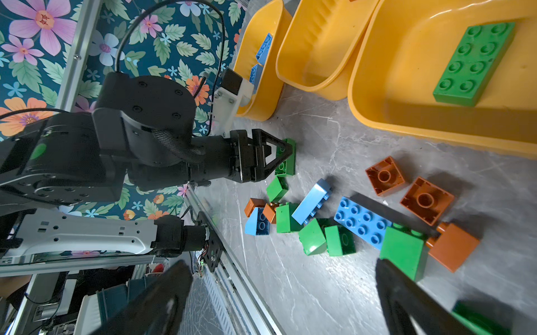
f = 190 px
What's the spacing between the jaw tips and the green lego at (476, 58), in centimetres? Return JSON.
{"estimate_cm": 23.8}

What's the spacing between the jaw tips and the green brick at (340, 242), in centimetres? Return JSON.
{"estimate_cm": 15.1}

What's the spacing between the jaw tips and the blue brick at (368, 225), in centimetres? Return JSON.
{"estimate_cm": 15.7}

